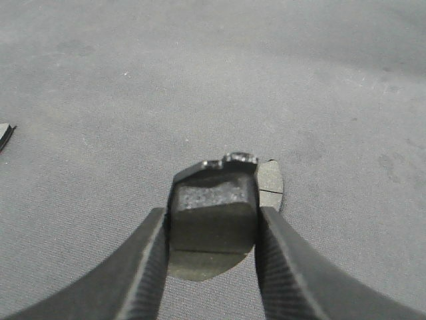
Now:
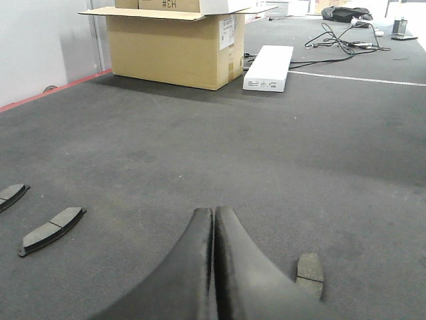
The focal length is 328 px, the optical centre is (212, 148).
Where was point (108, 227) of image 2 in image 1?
[45, 145]
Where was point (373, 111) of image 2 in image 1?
out of view
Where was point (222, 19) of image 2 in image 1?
out of view
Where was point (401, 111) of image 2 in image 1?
out of view
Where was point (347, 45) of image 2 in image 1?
out of view
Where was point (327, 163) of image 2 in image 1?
[293, 47]
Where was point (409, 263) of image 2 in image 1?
[368, 163]
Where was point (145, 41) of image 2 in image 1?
out of view
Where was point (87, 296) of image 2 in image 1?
[33, 229]
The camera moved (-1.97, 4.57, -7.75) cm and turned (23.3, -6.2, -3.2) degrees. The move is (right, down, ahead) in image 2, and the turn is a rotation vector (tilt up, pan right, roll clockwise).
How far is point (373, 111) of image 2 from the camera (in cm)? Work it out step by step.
Same point in image 1: out of view, so can't triangulate
Estimated depth ~ 96.7 cm
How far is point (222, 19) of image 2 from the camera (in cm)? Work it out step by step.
Same point in image 1: out of view, so can't triangulate
Estimated depth ~ 105.1 cm
